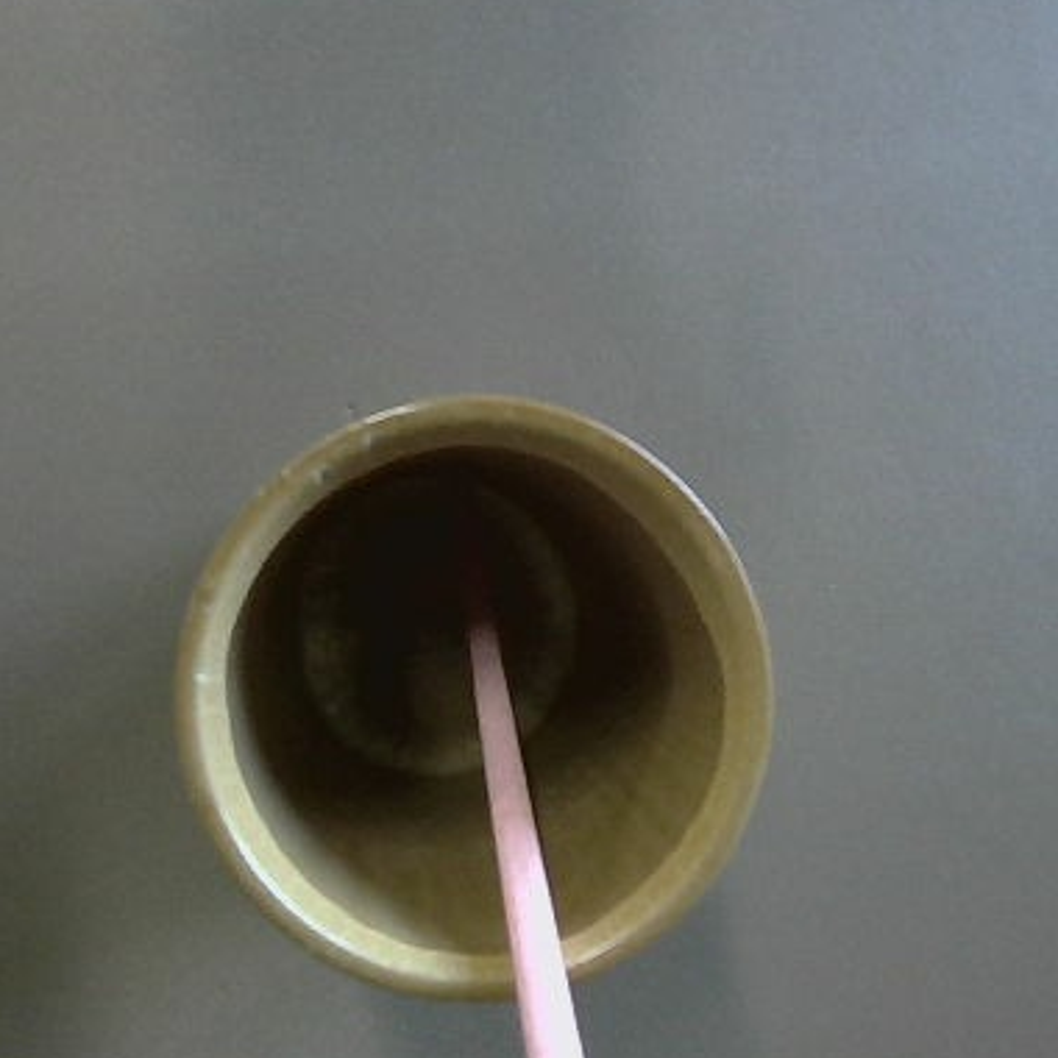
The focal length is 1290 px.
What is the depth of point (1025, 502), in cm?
31.5
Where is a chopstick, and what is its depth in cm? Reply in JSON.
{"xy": [516, 850], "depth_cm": 18.5}
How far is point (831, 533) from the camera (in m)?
0.31
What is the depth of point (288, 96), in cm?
30.2
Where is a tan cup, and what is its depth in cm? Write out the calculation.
Position in the image: (204, 705)
Edges: (300, 456), (651, 938)
Span in pixels = sqrt((651 - 300)**2 + (938 - 456)**2) = 596 px
Physical span ~ 8.2 cm
Depth = focal length * physical span / span in pixels = 1290 * 8.2 / 596 = 17.7 cm
